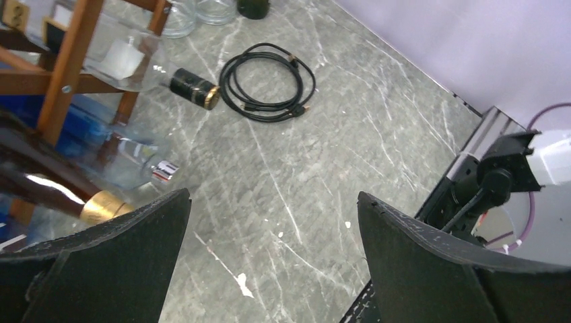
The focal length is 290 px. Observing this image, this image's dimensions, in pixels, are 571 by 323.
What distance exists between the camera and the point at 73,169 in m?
0.249

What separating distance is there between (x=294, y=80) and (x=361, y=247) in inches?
12.87

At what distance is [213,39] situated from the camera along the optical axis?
563mm

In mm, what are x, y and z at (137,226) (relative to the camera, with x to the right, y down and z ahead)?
(-49, 21, 96)

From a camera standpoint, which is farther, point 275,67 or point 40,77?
point 275,67

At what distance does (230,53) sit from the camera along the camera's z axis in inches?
21.86

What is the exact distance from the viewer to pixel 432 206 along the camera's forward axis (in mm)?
491

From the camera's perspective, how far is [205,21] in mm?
579

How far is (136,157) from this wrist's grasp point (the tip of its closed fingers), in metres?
0.233

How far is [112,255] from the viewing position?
0.083 m

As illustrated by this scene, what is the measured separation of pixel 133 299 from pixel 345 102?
52.1 centimetres

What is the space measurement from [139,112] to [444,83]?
0.646 m

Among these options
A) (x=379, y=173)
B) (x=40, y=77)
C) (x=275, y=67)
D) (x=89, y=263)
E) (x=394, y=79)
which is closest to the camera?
(x=89, y=263)

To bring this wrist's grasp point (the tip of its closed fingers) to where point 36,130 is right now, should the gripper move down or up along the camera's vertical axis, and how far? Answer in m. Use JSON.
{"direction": "up", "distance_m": 0.046}

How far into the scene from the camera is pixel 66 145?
1.058ft

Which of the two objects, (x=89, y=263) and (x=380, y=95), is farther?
(x=380, y=95)

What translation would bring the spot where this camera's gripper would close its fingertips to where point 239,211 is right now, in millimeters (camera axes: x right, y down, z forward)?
(-59, 52, 266)

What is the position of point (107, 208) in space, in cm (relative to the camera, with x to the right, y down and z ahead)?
(-14.7, 3.7, 23.9)

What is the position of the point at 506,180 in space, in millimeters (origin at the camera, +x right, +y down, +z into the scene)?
(302, 24, 393)

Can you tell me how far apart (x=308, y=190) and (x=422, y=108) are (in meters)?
0.332

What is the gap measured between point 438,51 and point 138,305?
0.767 metres

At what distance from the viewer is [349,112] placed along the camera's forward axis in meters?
0.553

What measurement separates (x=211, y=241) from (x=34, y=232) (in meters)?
0.209

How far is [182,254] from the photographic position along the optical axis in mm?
373

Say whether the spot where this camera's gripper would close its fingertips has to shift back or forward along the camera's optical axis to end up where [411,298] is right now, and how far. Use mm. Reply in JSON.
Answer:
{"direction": "back", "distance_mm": 63}

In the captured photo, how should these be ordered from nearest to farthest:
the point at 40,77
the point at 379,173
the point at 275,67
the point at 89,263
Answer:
the point at 89,263
the point at 40,77
the point at 379,173
the point at 275,67

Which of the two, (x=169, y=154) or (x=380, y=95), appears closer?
(x=169, y=154)
